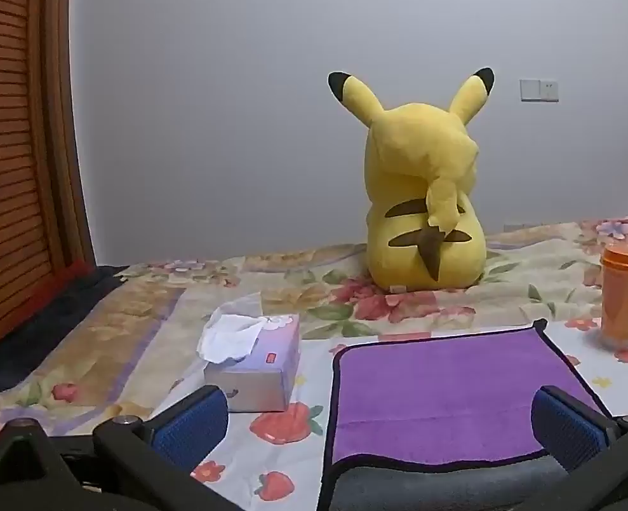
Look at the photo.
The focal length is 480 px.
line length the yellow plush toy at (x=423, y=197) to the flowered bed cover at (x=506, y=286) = 23 centimeters
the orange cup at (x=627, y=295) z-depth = 50 centimeters
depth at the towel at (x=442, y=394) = 49 centimeters
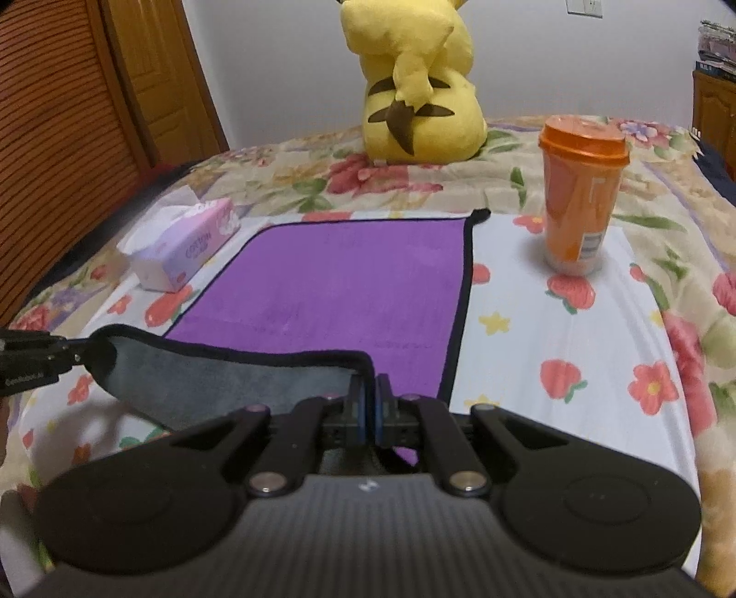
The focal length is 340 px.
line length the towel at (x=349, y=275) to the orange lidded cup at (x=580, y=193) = 23 centimeters
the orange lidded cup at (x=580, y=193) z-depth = 22 centimeters
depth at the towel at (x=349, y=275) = 33 centimeters
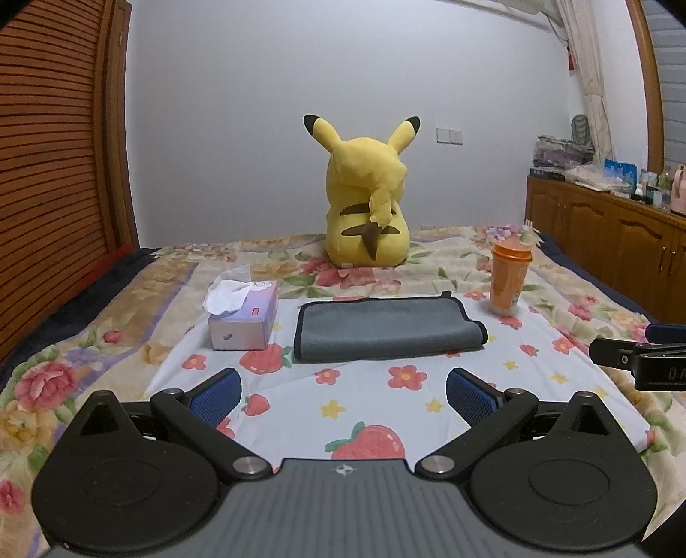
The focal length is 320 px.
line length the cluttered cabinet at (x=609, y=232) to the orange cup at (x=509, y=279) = 116 centimeters
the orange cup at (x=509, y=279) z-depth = 54 centimeters
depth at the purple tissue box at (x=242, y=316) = 46 centimeters
